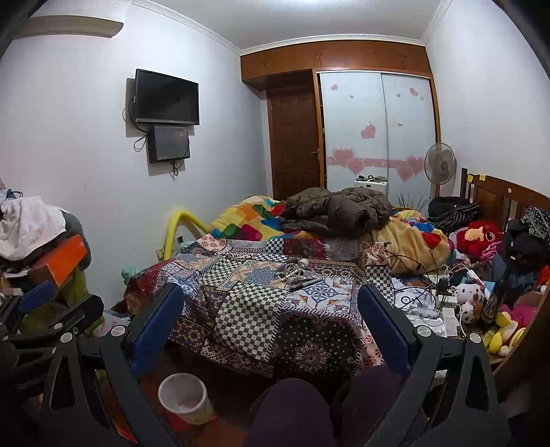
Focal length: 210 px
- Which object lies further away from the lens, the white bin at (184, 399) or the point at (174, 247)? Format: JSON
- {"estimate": "point at (174, 247)"}
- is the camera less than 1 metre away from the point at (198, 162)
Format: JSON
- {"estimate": false}
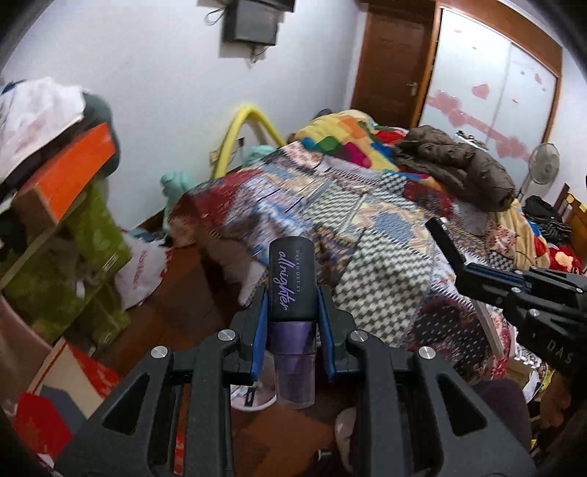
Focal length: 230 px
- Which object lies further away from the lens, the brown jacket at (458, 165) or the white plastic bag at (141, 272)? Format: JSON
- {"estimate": "white plastic bag"}
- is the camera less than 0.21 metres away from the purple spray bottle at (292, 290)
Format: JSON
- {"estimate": true}
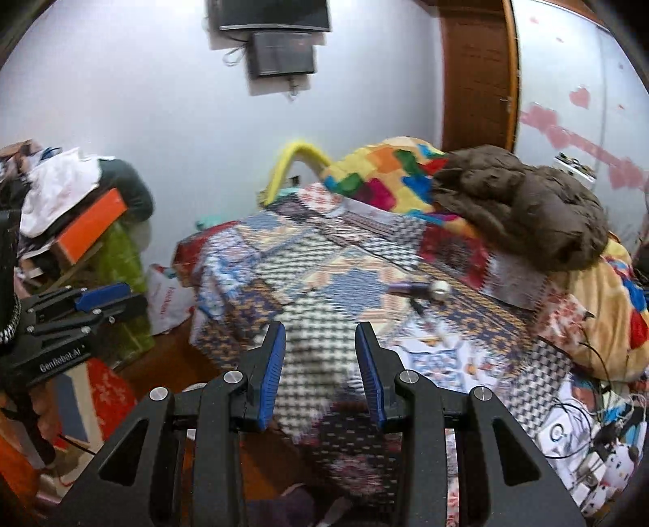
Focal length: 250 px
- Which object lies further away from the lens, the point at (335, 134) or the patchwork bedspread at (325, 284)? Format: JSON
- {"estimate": "point at (335, 134)"}
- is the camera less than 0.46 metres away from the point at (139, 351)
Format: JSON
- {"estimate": false}
